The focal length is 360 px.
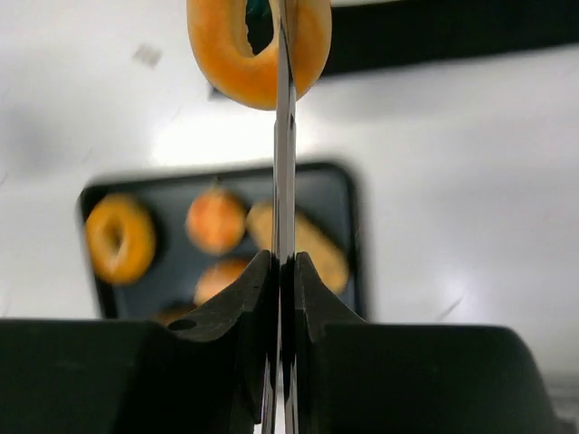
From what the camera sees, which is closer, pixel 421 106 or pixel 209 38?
pixel 209 38

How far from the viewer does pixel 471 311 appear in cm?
39.1

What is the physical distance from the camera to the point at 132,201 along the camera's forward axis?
43.4 cm

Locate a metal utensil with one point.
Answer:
[283,181]

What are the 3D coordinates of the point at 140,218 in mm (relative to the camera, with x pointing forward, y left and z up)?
(418, 185, -5)

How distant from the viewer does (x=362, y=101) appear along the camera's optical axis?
37.3 cm

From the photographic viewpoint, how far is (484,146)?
360mm

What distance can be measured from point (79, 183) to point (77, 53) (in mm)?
155

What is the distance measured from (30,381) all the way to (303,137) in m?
0.373

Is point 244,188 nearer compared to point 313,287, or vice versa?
point 313,287

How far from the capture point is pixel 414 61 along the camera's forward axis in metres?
0.346

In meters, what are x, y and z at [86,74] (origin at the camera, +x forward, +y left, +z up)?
(0.420, 0.253, 0.168)

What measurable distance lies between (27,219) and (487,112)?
0.573 meters

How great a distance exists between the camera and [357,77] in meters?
0.369

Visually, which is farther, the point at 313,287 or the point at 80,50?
the point at 80,50

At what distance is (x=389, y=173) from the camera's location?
0.380m

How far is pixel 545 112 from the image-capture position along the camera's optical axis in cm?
34.5

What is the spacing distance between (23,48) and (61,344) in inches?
21.61

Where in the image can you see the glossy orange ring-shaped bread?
(222,68)
